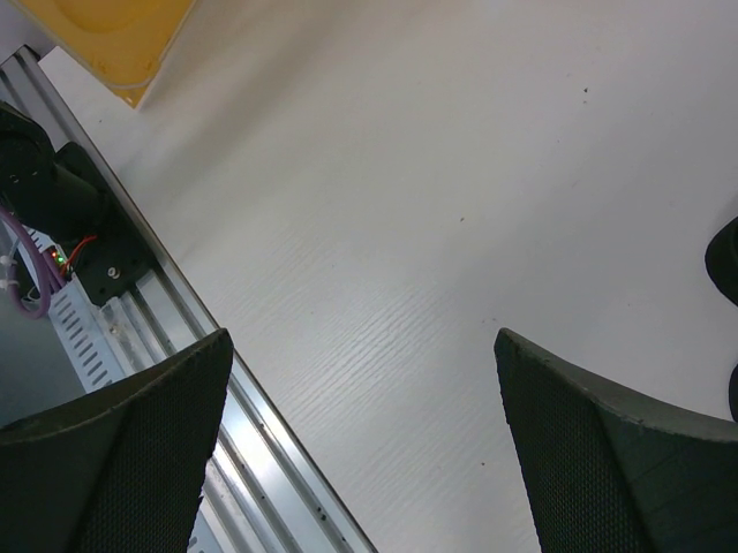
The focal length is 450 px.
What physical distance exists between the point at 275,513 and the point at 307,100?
35.9cm

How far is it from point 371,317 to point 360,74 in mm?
237

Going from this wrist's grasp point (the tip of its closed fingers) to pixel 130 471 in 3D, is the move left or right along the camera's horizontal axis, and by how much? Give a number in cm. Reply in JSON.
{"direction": "left", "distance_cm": 4.3}

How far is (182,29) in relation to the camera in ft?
1.692

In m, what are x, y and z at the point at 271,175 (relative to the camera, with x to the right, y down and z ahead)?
(-0.088, -0.095, 0.417)

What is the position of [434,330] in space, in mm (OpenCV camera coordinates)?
(50, 39, 335)

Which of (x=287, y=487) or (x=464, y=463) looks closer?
(x=464, y=463)

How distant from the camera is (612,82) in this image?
0.358 metres

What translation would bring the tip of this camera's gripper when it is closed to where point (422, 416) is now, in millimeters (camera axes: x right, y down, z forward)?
(41, 78, 170)

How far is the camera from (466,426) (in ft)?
1.014

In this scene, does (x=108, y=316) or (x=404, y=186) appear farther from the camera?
(x=108, y=316)

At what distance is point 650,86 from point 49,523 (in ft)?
1.418

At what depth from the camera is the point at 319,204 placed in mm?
394

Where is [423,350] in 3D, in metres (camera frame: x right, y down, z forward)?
(0.042, 0.054, 0.332)

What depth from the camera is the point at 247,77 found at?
46.5 cm

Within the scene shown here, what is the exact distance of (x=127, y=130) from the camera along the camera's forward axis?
48.8 centimetres

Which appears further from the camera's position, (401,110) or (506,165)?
(401,110)

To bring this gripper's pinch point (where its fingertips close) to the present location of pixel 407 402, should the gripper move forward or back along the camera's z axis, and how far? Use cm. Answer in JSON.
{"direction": "forward", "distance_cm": 17.5}

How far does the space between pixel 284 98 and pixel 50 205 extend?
23.1cm

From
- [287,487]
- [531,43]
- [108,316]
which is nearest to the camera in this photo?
[287,487]

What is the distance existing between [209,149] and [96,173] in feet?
0.407

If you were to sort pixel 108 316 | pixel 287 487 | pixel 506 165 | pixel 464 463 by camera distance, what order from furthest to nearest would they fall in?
pixel 108 316 > pixel 506 165 > pixel 287 487 > pixel 464 463

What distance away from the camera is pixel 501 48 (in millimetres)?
395

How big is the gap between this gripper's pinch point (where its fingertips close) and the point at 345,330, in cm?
20.5

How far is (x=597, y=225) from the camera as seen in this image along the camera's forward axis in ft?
1.072

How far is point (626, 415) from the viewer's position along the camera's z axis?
77mm

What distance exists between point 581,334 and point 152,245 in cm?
37.8
